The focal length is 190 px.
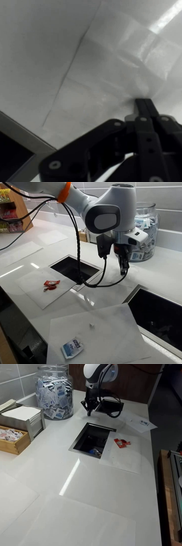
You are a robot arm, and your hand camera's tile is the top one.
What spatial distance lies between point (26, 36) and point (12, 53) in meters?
0.019

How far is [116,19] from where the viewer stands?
0.143 meters

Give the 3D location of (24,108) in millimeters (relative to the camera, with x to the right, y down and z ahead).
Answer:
(-60, 16, 176)

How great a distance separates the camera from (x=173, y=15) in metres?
0.140

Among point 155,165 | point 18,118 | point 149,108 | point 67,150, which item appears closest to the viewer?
point 155,165

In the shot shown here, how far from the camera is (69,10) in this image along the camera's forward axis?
0.466 feet

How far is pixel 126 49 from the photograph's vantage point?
0.151 metres

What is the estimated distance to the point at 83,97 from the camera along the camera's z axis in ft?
0.556

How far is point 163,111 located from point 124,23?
90 mm

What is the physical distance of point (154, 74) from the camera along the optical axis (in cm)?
15.9

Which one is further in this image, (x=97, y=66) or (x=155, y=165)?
(x=97, y=66)

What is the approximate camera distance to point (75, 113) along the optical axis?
0.176 meters

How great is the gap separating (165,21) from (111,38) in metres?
0.044

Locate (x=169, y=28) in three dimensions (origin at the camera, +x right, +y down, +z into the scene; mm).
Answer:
(63, -50, 143)

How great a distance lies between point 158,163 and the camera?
0.247 feet

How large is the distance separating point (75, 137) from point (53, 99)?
45mm

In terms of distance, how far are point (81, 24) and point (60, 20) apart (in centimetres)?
1.6

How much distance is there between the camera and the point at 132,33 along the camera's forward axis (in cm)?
14.6

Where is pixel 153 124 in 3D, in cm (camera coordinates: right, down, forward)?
(4.3, 2.4, 12.6)

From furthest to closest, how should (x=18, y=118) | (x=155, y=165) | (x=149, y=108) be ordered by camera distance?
(x=18, y=118), (x=149, y=108), (x=155, y=165)

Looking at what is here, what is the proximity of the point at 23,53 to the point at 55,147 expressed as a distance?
97 millimetres

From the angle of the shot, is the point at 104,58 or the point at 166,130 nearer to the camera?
the point at 166,130
